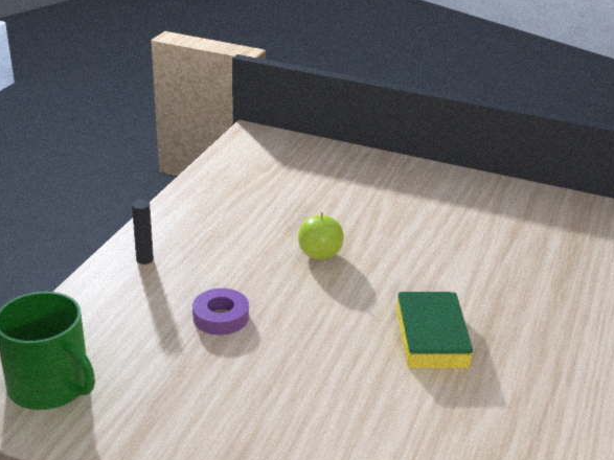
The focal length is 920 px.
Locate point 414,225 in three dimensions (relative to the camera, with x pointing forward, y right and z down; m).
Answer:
(1.303, 0.153, -0.007)

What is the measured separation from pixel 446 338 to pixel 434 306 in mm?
59

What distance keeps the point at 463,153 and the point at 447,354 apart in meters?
0.496

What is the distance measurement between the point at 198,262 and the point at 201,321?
0.467 feet

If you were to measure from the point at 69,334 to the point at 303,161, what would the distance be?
0.602m

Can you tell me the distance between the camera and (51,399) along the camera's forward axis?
966mm

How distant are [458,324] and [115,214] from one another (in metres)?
2.009

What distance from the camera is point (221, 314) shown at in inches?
42.74

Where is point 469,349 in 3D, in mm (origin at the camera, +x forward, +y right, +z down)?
(1030, 183, 135)

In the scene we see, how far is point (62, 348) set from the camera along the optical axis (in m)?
0.941

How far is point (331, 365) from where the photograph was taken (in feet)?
3.423

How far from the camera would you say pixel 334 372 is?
103.3 centimetres

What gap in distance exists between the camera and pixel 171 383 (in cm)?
101.1

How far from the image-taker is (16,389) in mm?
962

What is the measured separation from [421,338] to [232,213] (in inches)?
15.19

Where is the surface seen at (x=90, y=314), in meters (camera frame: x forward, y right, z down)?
(1.109, -0.259, 0.101)

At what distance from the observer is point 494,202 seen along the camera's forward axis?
4.479ft

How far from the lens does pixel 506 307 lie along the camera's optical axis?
3.757 feet
